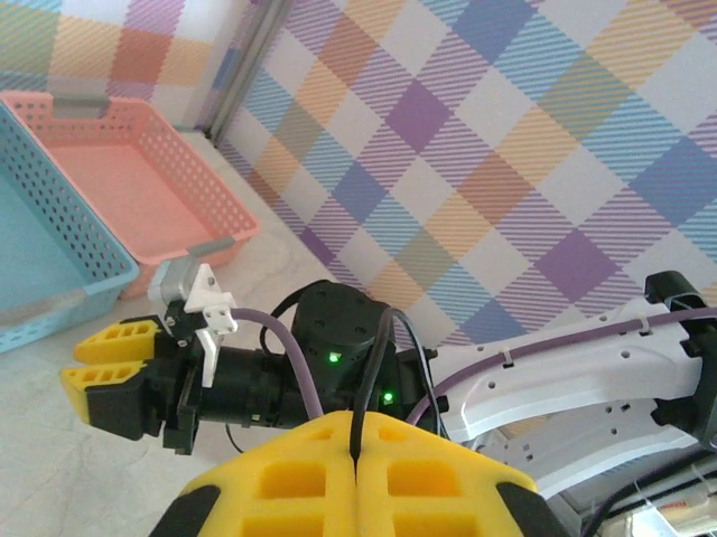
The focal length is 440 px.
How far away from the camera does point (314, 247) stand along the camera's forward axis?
91.3 cm

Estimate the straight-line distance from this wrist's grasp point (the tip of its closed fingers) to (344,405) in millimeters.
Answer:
224

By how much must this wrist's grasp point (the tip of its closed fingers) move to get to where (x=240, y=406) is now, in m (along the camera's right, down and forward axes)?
(-0.078, 0.059, 0.209)

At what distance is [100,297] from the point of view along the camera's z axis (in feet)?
1.492

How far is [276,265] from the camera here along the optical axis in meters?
0.741

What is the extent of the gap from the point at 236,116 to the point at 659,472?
3.270 feet

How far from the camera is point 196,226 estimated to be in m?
0.684

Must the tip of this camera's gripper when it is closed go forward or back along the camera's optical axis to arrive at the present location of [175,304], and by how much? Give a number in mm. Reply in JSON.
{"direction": "forward", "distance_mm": 172}

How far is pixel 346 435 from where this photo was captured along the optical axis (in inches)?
3.12

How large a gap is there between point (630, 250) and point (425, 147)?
352 mm

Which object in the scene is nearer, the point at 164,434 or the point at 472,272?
the point at 164,434

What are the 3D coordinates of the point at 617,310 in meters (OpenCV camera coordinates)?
(0.204, 0.031, 0.335)

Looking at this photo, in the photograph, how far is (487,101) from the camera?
0.678 m

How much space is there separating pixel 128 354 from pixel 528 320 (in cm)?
62.3

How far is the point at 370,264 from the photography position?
859 mm

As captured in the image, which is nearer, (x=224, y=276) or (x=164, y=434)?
(x=164, y=434)

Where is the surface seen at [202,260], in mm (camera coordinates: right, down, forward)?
(-197, -13, 578)

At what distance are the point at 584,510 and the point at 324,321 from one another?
740mm

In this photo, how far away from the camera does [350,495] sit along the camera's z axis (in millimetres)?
62

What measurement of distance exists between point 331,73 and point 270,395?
661mm

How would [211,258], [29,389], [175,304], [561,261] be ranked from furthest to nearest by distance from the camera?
[561,261]
[211,258]
[29,389]
[175,304]

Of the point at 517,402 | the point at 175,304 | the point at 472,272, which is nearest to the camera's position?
the point at 175,304

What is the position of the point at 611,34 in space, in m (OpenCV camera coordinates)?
(0.346, -0.316, 0.581)

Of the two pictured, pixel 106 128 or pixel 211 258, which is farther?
pixel 106 128

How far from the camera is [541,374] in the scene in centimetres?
32.4

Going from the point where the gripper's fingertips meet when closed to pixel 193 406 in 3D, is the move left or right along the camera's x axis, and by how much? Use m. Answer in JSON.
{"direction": "left", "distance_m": 0.102}

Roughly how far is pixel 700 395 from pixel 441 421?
0.587ft
